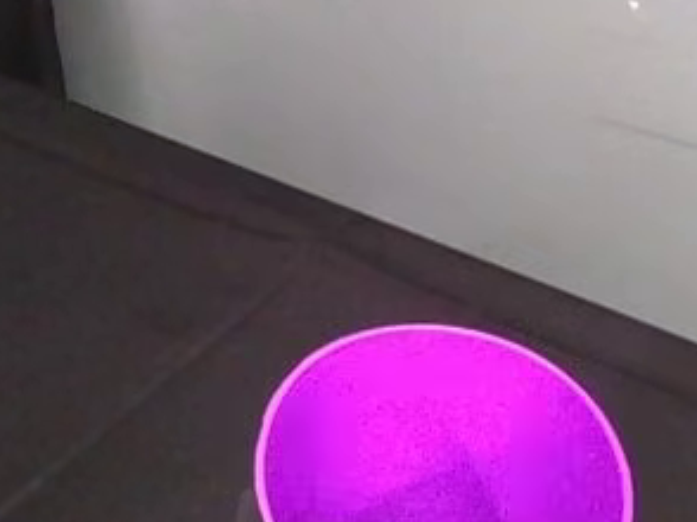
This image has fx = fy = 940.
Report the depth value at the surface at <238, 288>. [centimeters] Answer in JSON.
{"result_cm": 43.3}

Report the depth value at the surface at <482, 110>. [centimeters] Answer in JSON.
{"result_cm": 72.6}

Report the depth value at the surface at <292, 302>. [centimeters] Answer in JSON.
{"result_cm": 42.4}

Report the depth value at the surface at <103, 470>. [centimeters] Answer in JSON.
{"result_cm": 34.7}

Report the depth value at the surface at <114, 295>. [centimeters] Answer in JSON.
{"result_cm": 43.0}

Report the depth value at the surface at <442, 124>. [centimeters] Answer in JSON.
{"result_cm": 75.7}

